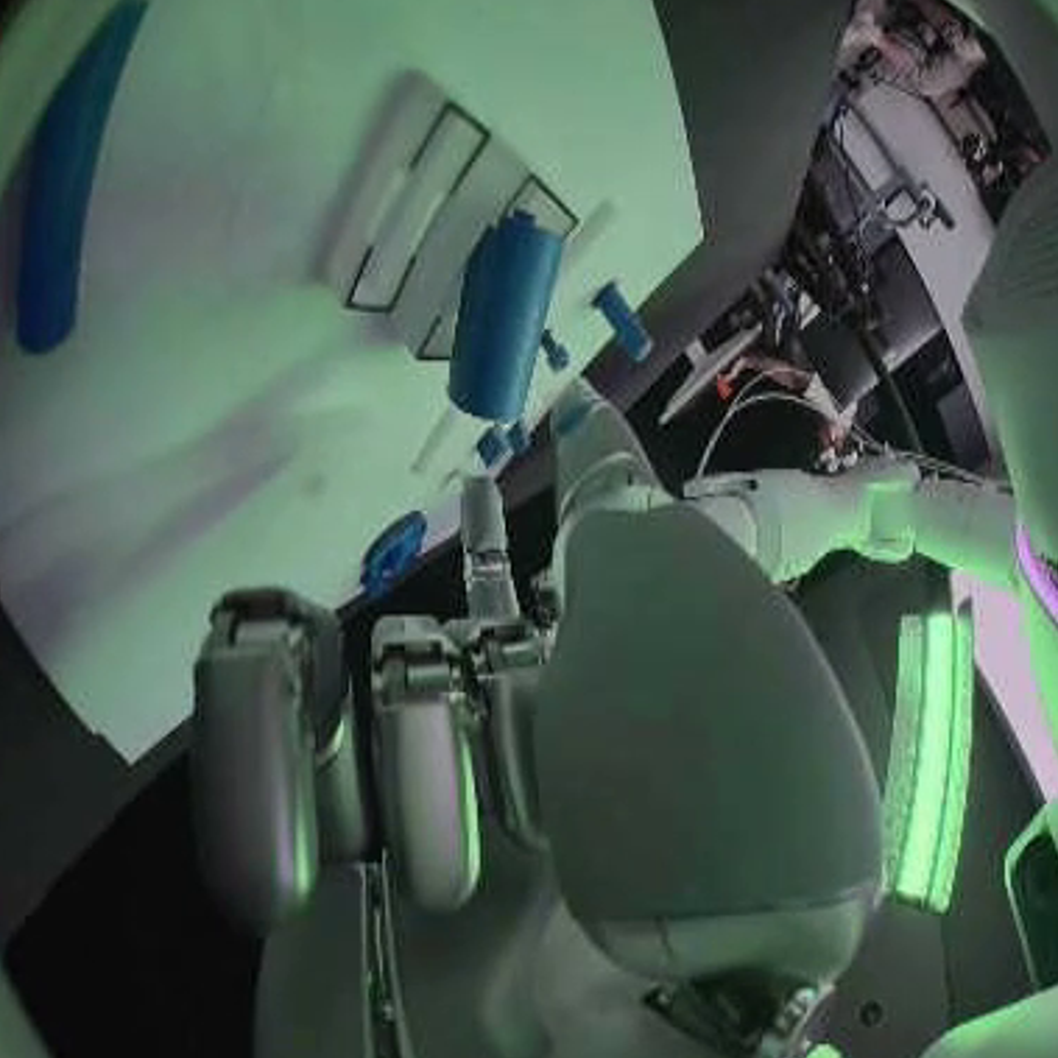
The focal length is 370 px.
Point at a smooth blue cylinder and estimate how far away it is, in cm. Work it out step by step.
Position in the image: (515, 261)
Edges: (476, 414), (525, 214)
Apparent size = √((525 − 476)² + (414 − 214)²) = 206 px
True size ≈ 6.1 cm
Distance = focal length × true size / apparent size = 370 × 6.1 / 206 = 11.0 cm
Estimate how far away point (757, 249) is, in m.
0.393
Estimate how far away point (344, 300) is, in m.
0.090
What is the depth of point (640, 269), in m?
0.235
